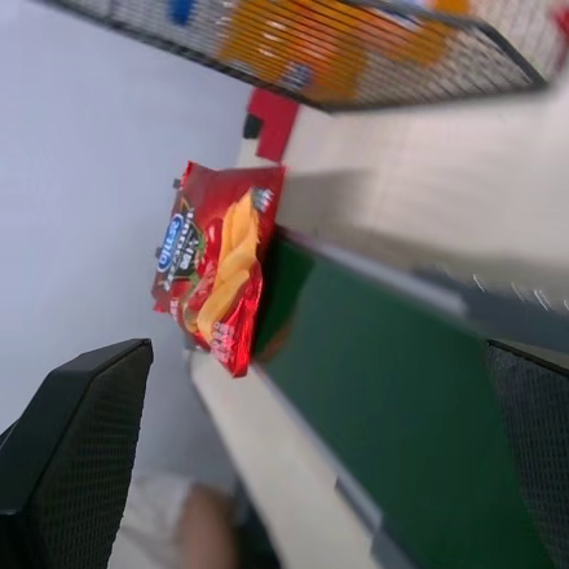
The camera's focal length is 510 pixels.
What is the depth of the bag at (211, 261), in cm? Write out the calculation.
Actual size ≈ 13.8 cm
Edges: (196, 346), (228, 170)
Size in the image = √((228 − 196)² + (346 − 170)²) = 179 px
Depth = focal length × actual size / size in the image = 510 × 13.8 / 179 = 39.3 cm
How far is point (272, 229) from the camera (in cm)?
34.3
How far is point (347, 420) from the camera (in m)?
0.229
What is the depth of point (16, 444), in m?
0.064
